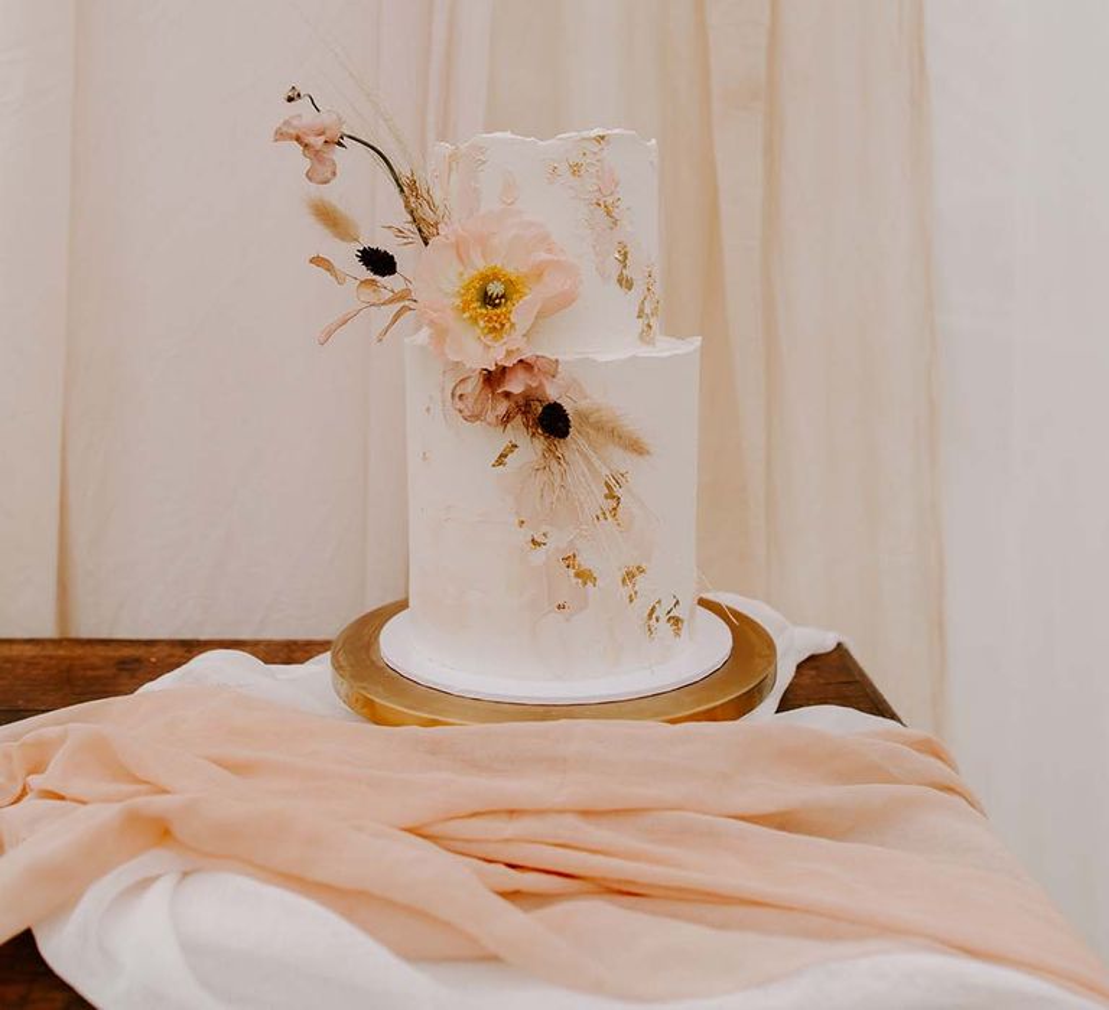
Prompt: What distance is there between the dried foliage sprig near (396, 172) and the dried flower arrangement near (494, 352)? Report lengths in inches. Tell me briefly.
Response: I get 7.7 inches.

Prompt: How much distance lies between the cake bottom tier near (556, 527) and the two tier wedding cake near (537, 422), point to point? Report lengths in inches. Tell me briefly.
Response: That's roughly 2.9 inches.

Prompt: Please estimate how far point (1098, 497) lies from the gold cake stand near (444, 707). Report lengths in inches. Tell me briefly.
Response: approx 26.4 inches

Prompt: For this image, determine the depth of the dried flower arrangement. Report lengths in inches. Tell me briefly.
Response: It's 41.1 inches away.

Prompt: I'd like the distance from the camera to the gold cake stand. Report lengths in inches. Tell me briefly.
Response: It's 41.9 inches away.

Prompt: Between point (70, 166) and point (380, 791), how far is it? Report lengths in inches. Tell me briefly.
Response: Roughly 28.6 inches in a straight line.

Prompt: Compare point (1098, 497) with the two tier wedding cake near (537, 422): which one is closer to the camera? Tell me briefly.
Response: I'd say the two tier wedding cake near (537, 422).

